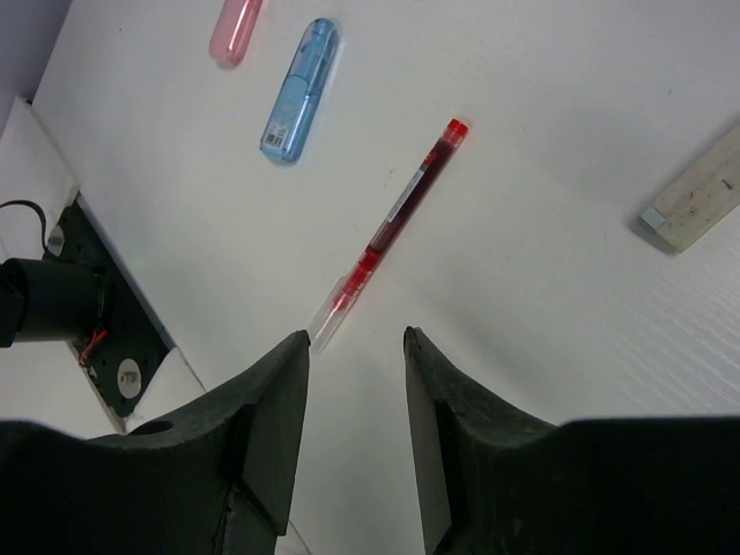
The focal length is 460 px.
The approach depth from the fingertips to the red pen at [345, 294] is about 6.8 cm.
